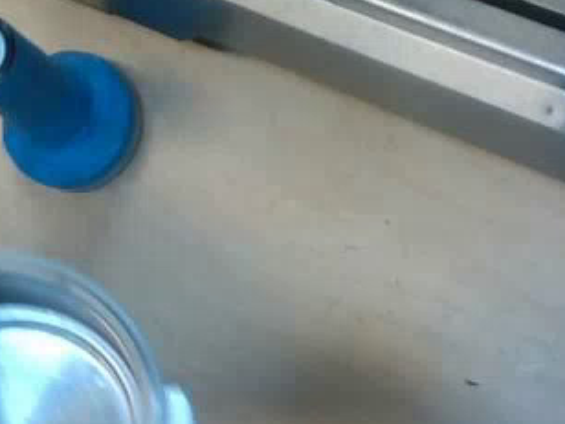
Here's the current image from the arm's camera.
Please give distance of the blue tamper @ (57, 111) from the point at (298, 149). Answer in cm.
Approx. 8.3 cm
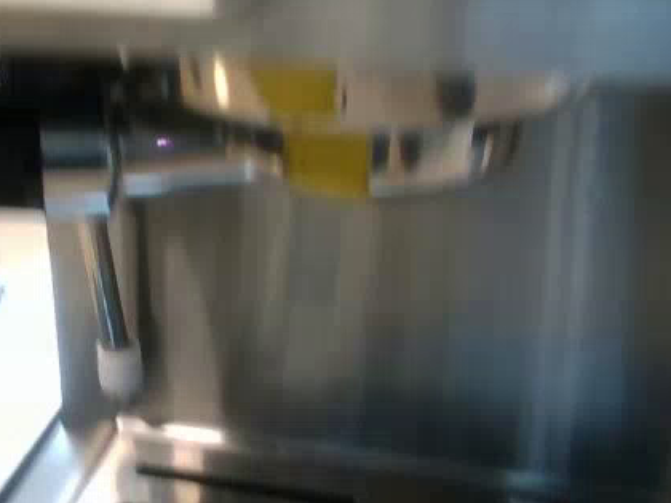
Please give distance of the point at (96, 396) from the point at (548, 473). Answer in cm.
Approx. 14.0 cm
